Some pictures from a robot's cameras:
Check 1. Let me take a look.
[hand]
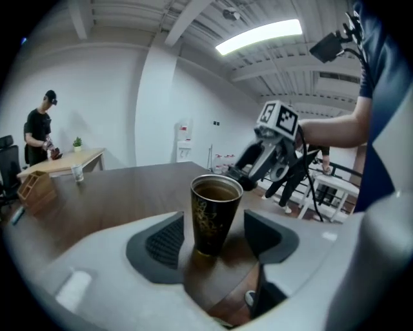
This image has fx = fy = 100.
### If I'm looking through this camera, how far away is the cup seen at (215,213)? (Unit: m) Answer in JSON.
{"result_m": 0.12}

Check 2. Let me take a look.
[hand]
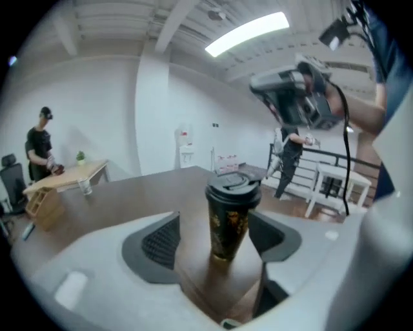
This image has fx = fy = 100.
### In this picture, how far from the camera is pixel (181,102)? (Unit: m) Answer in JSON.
{"result_m": 1.72}

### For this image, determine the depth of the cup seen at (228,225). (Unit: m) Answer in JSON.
{"result_m": 0.13}

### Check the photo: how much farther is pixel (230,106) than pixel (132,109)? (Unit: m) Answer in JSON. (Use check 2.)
{"result_m": 1.33}

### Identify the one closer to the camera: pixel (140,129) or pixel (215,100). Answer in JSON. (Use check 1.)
{"result": "pixel (140,129)"}

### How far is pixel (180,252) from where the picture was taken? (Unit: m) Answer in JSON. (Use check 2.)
{"result_m": 0.18}

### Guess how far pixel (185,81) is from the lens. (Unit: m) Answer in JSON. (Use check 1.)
{"result_m": 1.55}

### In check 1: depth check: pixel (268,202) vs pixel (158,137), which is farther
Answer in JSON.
{"result": "pixel (158,137)"}

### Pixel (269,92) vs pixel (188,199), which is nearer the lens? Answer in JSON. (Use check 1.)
{"result": "pixel (188,199)"}

